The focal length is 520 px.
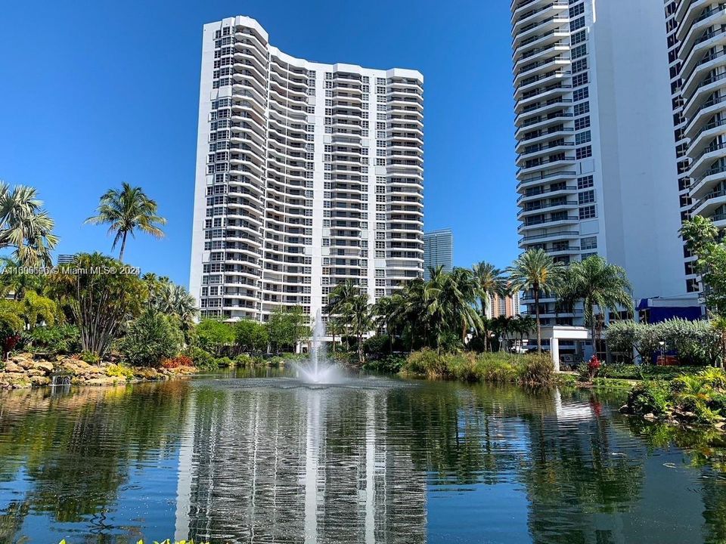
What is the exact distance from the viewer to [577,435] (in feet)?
57.2

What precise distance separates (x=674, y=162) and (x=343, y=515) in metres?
86.3

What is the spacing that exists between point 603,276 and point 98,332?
47.8 m

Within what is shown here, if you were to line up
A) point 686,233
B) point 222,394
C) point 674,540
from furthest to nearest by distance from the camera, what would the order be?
1. point 686,233
2. point 222,394
3. point 674,540

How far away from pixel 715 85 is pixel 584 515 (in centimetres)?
6855

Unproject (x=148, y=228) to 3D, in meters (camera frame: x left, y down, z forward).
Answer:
(19.79, -4.01, 48.09)

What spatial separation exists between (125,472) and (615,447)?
13.4 m

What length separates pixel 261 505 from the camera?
9.66 m

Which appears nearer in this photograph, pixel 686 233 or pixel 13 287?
pixel 13 287

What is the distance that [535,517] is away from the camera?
922 centimetres

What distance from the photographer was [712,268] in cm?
3098

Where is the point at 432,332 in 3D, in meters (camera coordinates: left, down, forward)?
(-8.12, 6.98, 60.44)

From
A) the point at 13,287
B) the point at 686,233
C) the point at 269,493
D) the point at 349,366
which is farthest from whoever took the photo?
the point at 349,366

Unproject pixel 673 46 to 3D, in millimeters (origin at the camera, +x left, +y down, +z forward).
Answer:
(-46372, -33720, 77812)

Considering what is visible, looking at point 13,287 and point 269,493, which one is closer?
point 269,493

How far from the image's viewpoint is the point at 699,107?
66.5 m

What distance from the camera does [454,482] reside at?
38.0 ft

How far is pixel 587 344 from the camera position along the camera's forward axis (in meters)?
69.9

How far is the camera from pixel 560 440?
16516 mm

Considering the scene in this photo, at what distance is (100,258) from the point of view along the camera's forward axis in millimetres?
39062

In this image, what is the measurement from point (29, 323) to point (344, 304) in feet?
152

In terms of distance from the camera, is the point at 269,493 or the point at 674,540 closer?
the point at 674,540

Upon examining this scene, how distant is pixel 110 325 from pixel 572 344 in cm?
6197
